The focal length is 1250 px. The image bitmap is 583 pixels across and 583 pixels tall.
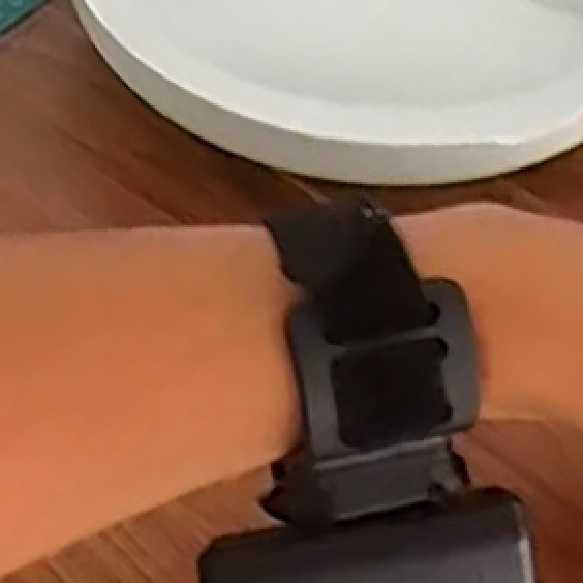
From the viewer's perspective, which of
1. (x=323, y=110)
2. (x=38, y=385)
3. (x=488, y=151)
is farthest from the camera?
(x=323, y=110)

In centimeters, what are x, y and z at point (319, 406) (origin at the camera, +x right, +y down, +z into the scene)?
(0.5, 2.2, 24.1)

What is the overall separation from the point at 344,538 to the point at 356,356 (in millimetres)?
47

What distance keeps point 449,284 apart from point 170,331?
56 mm

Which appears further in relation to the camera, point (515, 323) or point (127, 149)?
point (127, 149)

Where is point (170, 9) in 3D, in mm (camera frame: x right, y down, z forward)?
(-40, -93, 408)

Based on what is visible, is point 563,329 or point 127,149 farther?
point 127,149

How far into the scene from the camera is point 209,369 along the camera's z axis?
0.755 ft

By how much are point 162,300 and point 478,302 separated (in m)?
0.06

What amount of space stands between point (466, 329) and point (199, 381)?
0.05 m

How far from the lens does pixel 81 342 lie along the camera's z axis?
0.23 m

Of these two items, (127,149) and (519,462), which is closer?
(519,462)

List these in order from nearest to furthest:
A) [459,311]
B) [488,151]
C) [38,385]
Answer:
1. [38,385]
2. [459,311]
3. [488,151]

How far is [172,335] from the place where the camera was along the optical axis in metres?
0.23

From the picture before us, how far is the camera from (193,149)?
16.13 inches

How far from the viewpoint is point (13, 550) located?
0.25m

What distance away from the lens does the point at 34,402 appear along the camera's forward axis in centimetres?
22.1

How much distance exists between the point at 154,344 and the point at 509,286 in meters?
0.07

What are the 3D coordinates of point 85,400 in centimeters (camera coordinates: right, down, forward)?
(-3.7, 1.9, 22.3)

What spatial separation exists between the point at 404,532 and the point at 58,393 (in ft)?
0.28

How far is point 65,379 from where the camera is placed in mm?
223

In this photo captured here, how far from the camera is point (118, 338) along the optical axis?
227mm

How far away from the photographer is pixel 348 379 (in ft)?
0.79
